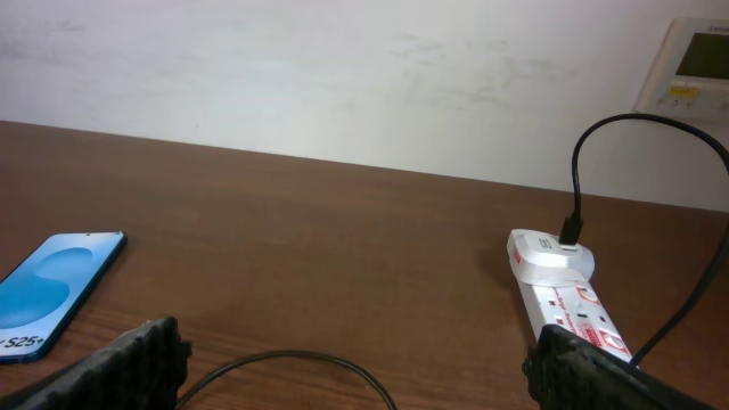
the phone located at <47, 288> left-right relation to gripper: left
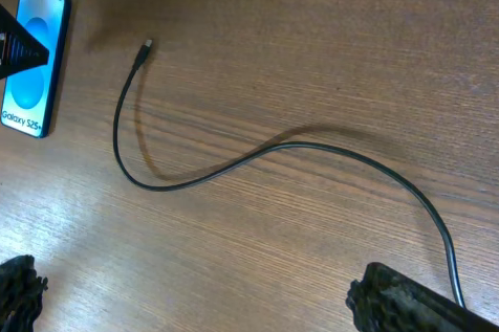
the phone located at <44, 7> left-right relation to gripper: left
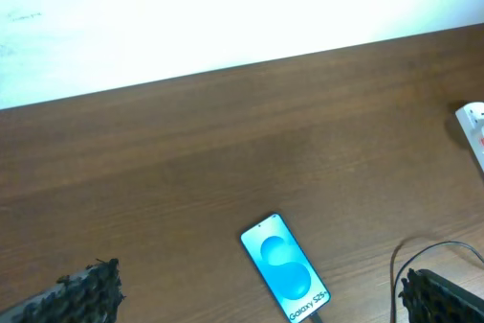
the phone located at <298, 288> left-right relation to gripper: right
